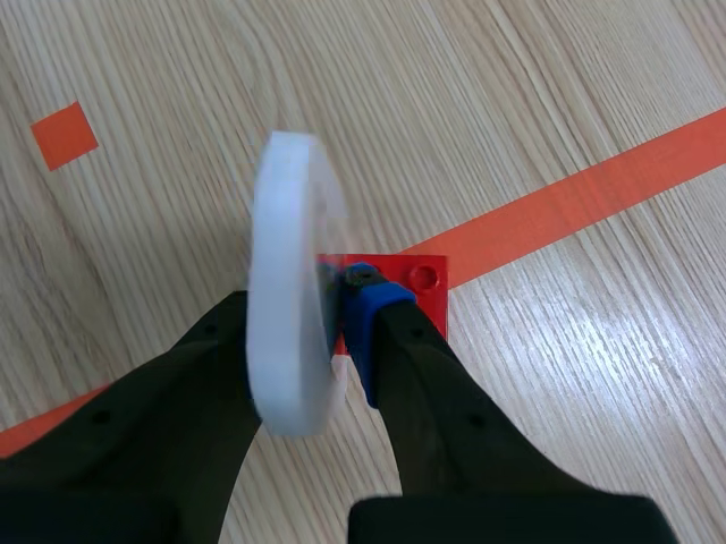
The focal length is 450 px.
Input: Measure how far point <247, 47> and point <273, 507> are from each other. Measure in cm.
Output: 17.2 centimeters
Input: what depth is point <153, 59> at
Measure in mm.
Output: 172 millimeters
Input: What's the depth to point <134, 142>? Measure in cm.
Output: 16.7 centimeters
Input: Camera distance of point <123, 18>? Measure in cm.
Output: 17.4 centimeters
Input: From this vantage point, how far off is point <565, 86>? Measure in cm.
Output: 17.4 centimeters
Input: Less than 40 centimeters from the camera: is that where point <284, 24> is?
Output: Yes
